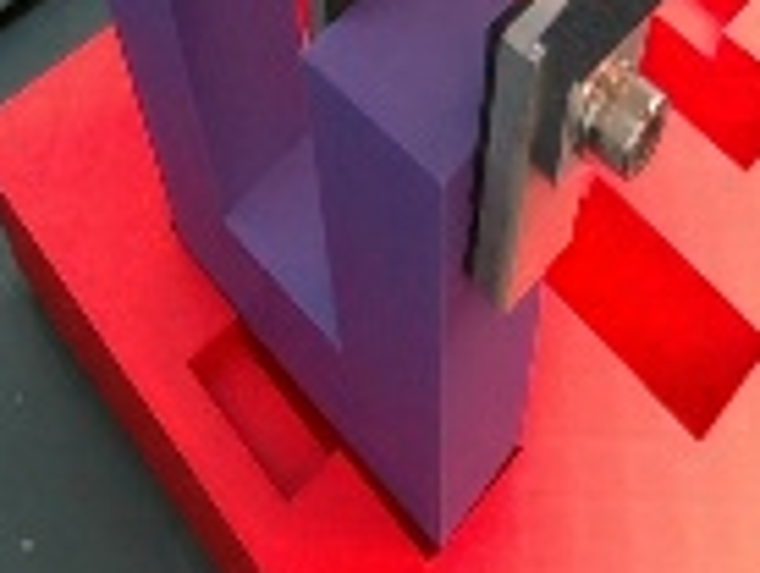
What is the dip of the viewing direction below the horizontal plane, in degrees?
Around 53°
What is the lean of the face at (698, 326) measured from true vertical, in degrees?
Around 2°
